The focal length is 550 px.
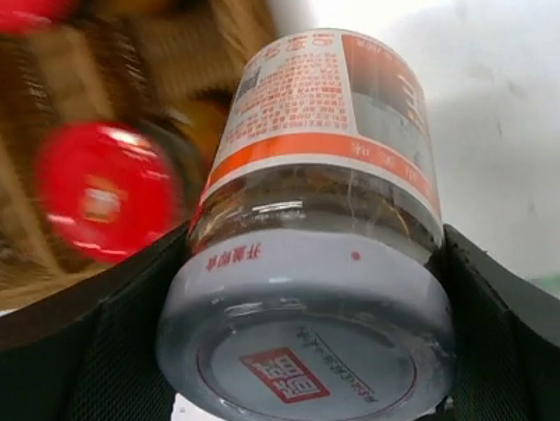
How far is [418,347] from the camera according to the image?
0.341ft

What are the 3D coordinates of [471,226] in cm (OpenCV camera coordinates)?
(12.6, 1.1, 35.0)

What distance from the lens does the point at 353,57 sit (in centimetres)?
14.9

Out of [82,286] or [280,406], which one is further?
[280,406]

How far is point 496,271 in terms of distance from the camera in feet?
0.34

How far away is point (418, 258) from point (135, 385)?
59 millimetres

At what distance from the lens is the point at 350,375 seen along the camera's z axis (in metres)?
0.11

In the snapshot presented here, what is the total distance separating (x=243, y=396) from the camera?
122mm

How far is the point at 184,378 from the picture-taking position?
0.12 m

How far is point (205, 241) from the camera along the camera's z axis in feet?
0.37

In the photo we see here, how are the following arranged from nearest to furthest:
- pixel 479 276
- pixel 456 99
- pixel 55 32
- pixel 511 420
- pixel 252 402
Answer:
1. pixel 511 420
2. pixel 479 276
3. pixel 252 402
4. pixel 456 99
5. pixel 55 32

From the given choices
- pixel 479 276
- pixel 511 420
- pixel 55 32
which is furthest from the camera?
pixel 55 32

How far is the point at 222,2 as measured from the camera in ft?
0.93

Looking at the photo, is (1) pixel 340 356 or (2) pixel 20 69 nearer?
(1) pixel 340 356

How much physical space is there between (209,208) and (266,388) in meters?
0.04

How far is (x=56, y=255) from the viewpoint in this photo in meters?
0.39

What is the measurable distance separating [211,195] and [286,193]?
22 mm

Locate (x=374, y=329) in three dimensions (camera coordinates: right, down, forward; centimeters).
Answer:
(1.7, 2.2, 10.1)

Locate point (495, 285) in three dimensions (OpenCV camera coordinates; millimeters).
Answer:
(39, 14, 97)

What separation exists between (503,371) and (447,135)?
26.6 centimetres

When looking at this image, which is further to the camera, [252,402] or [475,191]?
[475,191]

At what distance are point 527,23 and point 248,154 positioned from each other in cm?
24.1

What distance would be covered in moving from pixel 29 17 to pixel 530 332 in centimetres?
22.8
